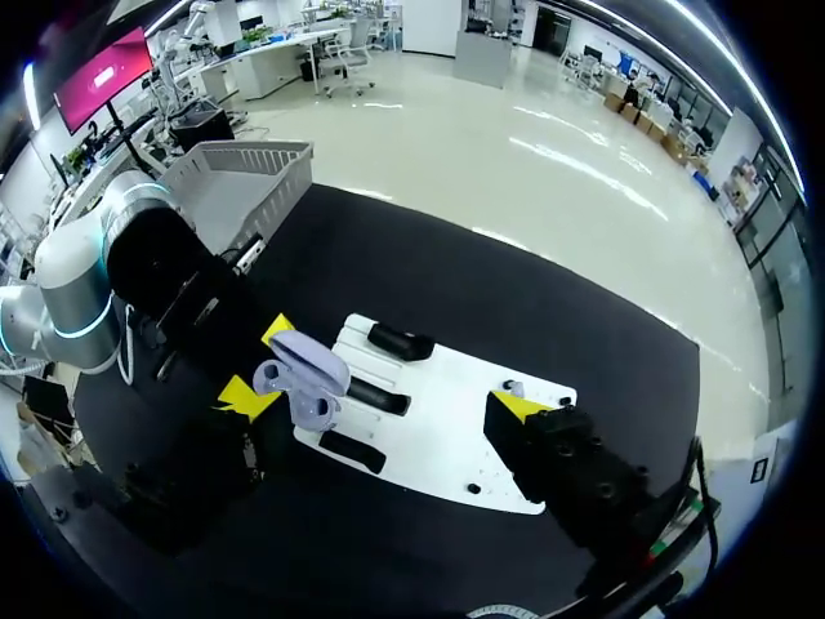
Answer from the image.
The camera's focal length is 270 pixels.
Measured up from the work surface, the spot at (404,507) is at 0 mm.
